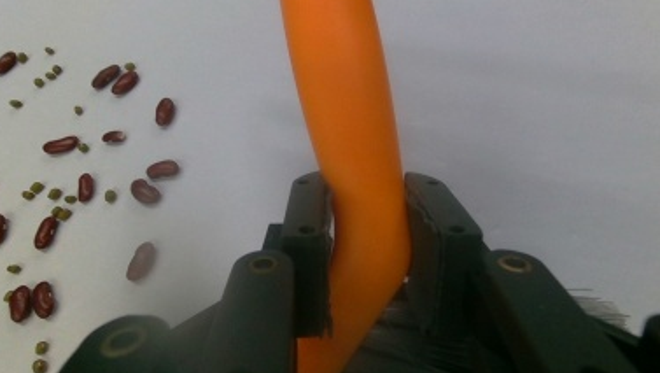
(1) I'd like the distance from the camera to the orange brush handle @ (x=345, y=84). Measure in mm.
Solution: 79 mm.
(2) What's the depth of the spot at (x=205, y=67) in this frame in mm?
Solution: 205 mm.
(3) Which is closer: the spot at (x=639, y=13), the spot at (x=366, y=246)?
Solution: The spot at (x=366, y=246).
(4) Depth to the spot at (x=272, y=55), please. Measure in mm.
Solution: 201 mm.
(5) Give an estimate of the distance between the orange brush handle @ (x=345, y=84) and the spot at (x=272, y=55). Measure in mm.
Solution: 136 mm.
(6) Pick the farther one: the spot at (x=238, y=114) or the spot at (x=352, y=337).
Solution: The spot at (x=238, y=114).
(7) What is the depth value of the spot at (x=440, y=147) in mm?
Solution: 164 mm.
